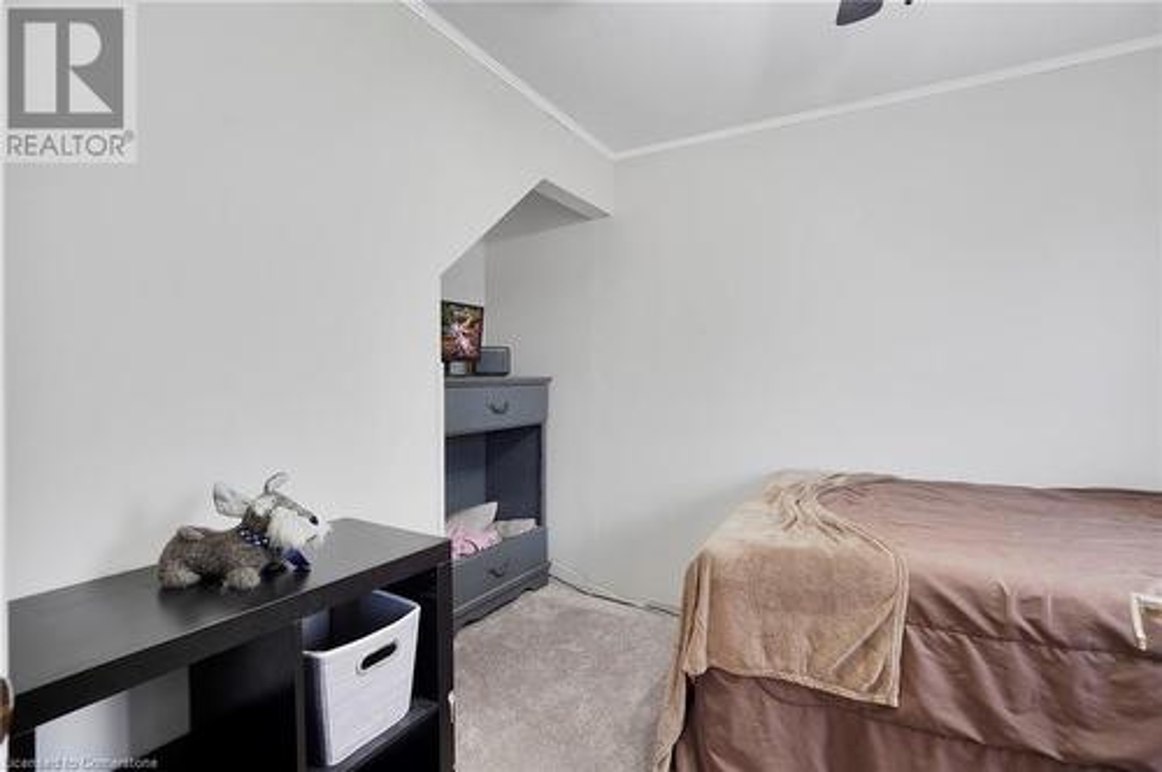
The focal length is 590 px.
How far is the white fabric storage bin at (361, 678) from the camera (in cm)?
115.3
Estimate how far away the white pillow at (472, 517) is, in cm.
258.3
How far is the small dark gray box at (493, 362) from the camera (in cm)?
266.4
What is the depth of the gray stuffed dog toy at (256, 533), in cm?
109.3
